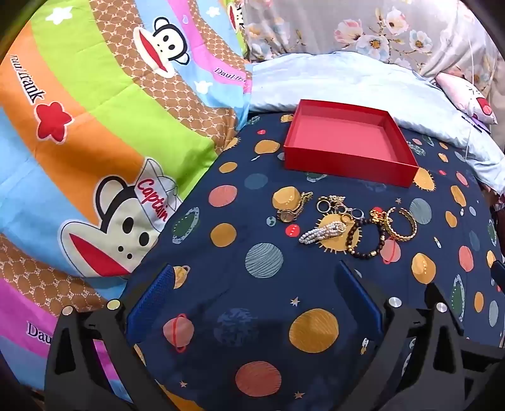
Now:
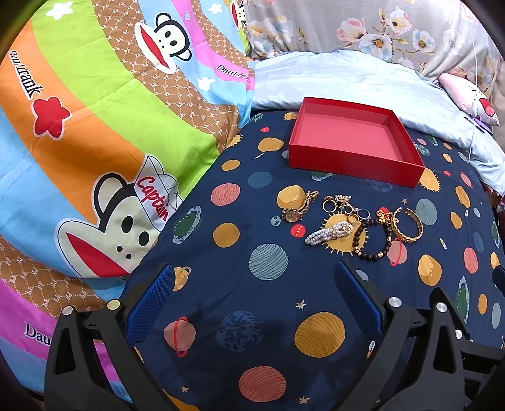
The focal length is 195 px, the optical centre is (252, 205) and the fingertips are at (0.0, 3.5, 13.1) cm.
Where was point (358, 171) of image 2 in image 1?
[352, 172]
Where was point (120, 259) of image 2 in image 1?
[121, 259]
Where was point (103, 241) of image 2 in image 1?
[104, 241]
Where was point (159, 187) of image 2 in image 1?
[158, 189]
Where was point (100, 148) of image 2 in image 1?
[101, 151]
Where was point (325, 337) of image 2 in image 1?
[319, 333]
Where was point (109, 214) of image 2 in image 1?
[110, 216]
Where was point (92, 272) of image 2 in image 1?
[94, 271]
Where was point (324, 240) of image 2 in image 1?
[318, 240]
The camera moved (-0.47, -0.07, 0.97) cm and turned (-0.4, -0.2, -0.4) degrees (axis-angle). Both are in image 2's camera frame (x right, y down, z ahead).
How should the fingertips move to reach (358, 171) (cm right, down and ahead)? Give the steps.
Same point in image 1: (352, 172)
Lens distortion: too large to triangulate
Depth by eye ~ 28.0 cm
Right of the camera ~ 17.1 cm
Down from the camera ~ -5.6 cm
From the fingertips = (right, down, depth) - fingertips = (17.1, -5.6, 28.0) - (0.0, 3.5, 13.1) = (17.1, -9.1, 14.9) cm
Would the fingertips close on that exact spot? no
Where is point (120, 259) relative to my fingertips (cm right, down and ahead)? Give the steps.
Same point in image 1: (121, 259)
Lens distortion: too large to triangulate
Depth by eye ~ 22.8 cm
Right of the camera ~ -19.4 cm
Down from the camera ~ 7.9 cm
From the fingertips = (right, down, depth) - fingertips = (-19.4, 7.9, 22.8) - (0.0, 3.5, 13.1) = (-19.4, 4.4, 9.7) cm
Would the fingertips close on that exact spot? no
